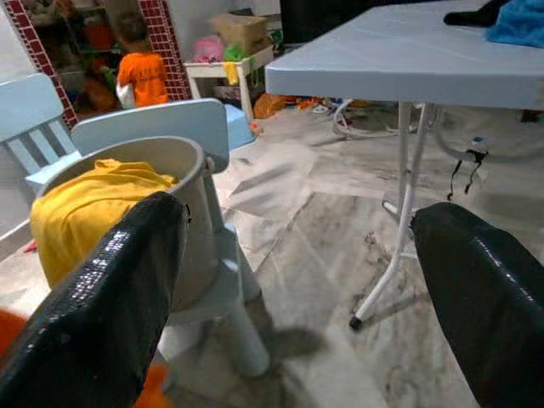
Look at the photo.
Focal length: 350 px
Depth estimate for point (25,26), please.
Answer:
The distance between the lens and point (25,26) is 141.1 cm.
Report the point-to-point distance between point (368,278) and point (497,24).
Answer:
distance from point (368,278) to point (497,24) is roughly 77.9 cm
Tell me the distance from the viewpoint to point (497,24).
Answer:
Point (497,24) lies at roughly 51.7 cm from the camera.
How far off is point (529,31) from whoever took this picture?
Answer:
The depth at point (529,31) is 48.7 cm.
